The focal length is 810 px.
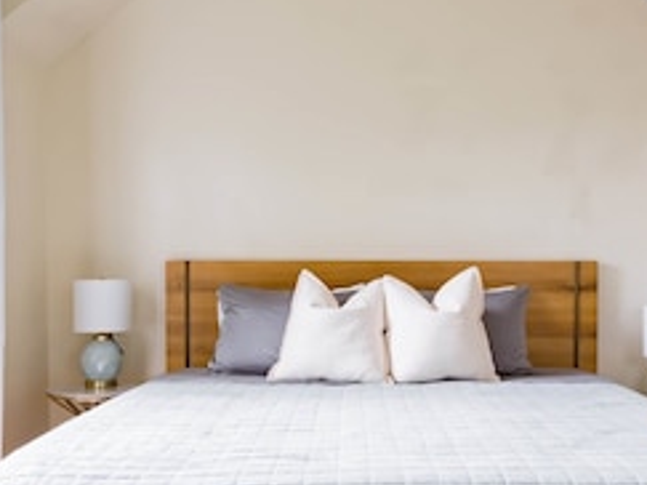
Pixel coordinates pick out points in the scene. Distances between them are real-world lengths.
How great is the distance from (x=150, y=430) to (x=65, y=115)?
210cm

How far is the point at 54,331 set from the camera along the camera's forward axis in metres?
3.82

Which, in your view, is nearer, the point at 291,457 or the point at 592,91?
the point at 291,457

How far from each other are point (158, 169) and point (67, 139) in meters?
0.44

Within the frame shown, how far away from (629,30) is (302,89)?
5.06 ft

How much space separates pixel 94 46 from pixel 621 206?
2542mm

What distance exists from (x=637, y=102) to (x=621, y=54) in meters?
0.23

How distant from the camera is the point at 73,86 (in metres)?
3.84

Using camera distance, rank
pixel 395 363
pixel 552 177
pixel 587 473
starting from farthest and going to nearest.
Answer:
pixel 552 177, pixel 395 363, pixel 587 473

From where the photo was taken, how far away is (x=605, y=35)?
3.68m

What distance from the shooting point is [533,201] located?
3.68 meters

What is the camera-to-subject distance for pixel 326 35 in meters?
3.76

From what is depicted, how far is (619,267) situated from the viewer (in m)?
3.66

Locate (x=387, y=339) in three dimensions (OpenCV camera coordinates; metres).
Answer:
(0.26, 0.38, 3.18)

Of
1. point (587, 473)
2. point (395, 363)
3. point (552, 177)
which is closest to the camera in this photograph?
point (587, 473)

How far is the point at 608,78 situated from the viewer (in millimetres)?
3678

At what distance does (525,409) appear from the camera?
8.11 feet

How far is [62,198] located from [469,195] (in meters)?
1.88

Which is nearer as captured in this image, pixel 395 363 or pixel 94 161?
pixel 395 363

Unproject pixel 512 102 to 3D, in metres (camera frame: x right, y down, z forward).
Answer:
(0.88, -0.65, 3.70)

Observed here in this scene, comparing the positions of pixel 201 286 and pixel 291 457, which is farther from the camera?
pixel 201 286

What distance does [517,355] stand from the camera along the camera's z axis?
3256 millimetres

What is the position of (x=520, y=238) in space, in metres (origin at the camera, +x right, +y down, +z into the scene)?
(0.92, -0.02, 3.68)
